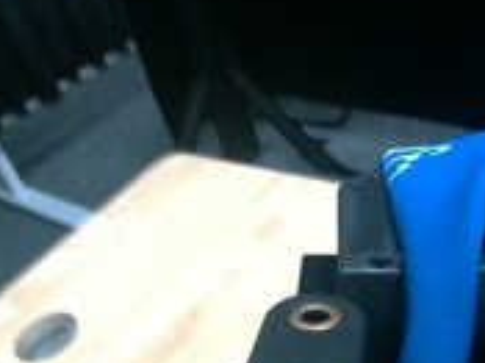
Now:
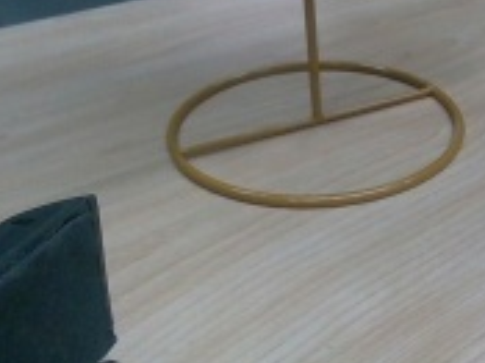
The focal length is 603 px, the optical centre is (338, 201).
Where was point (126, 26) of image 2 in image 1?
out of view
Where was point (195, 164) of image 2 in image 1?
out of view
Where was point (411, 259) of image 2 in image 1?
out of view
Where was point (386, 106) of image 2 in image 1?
out of view
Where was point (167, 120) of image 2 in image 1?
out of view
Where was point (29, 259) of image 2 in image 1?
on the gripper
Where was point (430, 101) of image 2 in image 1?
out of view
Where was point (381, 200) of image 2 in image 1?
out of view
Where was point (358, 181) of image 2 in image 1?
out of view
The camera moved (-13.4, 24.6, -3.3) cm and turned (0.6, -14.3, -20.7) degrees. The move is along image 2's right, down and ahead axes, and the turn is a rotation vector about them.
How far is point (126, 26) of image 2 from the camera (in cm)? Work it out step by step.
Same point in image 1: out of view, so can't triangulate
Depth ≈ 47.9 cm
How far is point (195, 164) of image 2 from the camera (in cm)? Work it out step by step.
Same point in image 1: out of view, so can't triangulate
Depth ≈ 29.8 cm
